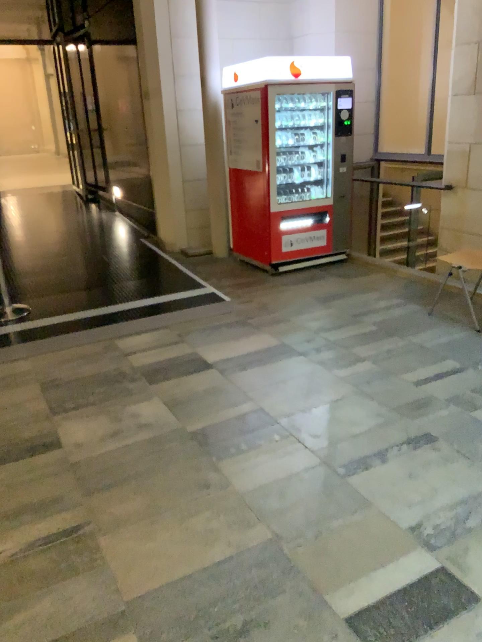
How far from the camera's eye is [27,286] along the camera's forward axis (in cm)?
494

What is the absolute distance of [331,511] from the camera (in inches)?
86.8

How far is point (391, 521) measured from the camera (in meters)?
2.13

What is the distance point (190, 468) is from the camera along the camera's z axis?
8.32 feet

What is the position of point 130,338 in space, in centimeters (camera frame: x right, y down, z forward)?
(-84, 19, 412)

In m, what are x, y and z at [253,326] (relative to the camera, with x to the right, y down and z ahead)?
(0.11, 0.10, 4.22)

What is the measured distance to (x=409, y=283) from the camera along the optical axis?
4.93 meters

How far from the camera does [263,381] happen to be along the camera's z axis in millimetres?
3342

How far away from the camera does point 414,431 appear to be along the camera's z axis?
2.73 metres

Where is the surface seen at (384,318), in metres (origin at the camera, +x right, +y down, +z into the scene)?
(1.13, 0.04, 4.21)

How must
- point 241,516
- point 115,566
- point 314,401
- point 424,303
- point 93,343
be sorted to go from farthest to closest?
point 424,303, point 93,343, point 314,401, point 241,516, point 115,566

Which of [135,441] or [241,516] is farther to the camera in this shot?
[135,441]

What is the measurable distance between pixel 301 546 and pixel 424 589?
0.45 meters

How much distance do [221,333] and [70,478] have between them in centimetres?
185

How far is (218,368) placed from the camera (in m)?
3.55

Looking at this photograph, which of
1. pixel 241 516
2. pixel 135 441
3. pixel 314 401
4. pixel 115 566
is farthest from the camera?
pixel 314 401

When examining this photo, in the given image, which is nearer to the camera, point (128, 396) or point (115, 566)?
point (115, 566)

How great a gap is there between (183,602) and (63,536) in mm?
610

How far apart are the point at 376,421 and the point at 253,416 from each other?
66cm

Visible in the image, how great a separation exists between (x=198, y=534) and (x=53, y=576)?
0.55m

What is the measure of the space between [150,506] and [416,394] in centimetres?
165

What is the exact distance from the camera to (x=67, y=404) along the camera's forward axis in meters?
3.19
